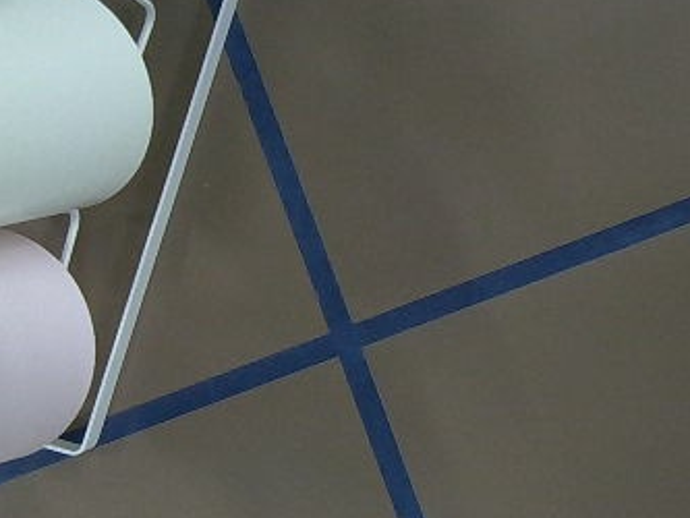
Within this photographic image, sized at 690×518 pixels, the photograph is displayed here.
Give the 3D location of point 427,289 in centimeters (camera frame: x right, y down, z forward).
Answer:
(3.4, 1.2, 39.0)

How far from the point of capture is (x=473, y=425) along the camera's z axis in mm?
386

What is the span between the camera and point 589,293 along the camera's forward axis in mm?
383

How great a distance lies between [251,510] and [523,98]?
201 mm

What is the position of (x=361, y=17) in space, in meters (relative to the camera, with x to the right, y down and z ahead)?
(0.007, -0.099, 0.398)

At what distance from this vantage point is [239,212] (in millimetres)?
400

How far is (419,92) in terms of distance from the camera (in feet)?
1.292

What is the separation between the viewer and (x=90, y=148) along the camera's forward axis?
0.293 m

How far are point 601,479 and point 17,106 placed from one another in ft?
0.840

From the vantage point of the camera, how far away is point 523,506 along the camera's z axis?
38.3cm

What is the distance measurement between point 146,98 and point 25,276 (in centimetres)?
6.6

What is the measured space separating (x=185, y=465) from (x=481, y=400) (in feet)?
0.404

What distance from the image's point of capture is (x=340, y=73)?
398 millimetres

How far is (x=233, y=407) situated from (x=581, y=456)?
0.467 ft

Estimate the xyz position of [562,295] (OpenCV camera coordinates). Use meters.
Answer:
(0.088, 0.015, 0.384)

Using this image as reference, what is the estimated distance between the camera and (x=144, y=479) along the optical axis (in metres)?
0.400

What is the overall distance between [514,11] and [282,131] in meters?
0.107

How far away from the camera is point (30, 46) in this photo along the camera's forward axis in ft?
0.916
